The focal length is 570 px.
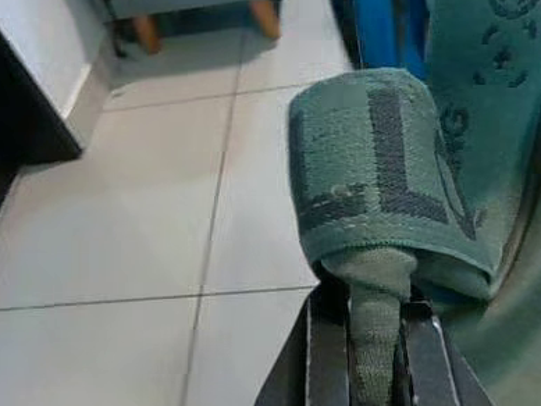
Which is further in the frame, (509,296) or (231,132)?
(231,132)

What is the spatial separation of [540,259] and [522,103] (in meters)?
0.038

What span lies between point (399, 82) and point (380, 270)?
37 mm

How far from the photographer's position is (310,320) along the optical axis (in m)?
0.083

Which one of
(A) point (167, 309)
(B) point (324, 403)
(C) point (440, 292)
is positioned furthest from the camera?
(A) point (167, 309)

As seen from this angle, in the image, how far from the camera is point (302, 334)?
85 millimetres

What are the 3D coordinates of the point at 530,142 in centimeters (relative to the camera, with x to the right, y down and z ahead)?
(6.4, -1.5, 13.4)

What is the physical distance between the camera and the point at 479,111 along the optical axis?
5.17 inches

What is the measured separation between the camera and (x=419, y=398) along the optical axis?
0.072 meters

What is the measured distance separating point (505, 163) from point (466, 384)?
71mm

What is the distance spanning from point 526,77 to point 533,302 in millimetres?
54

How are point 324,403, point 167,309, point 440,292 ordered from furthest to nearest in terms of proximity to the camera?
point 167,309
point 440,292
point 324,403

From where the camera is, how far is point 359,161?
0.302ft

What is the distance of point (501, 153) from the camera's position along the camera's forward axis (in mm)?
131

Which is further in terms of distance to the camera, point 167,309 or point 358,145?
point 167,309

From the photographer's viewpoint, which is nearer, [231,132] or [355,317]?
[355,317]

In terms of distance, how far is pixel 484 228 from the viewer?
0.127 m

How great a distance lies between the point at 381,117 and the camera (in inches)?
3.76

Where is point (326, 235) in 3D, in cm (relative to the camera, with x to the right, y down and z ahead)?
(0.9, 0.5, 8.9)

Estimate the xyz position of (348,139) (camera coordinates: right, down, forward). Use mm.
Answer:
(13, -11, 94)

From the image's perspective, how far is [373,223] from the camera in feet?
0.285

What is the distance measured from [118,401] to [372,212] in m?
0.888
